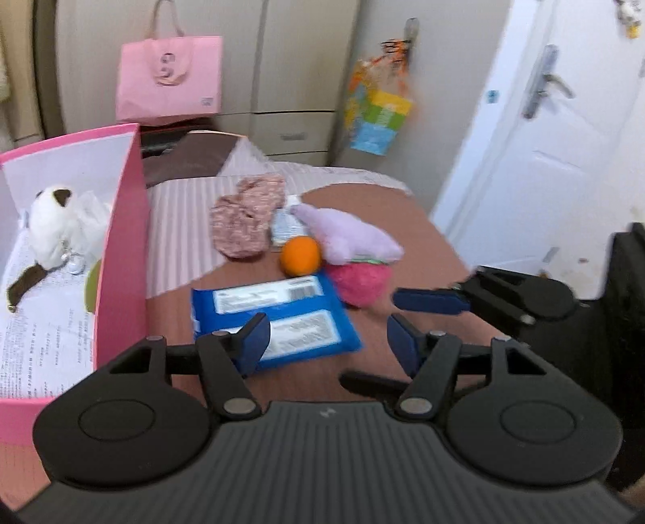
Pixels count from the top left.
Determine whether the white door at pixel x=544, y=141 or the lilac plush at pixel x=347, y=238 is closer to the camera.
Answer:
lilac plush
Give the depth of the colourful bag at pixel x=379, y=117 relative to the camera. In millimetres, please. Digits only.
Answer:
739
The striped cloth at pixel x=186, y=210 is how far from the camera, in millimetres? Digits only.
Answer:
335
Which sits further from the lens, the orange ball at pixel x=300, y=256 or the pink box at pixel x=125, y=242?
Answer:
orange ball
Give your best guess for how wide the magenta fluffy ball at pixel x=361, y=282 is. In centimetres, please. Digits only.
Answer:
5.1
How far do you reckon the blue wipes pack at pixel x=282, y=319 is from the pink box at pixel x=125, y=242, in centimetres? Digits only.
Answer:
13.9
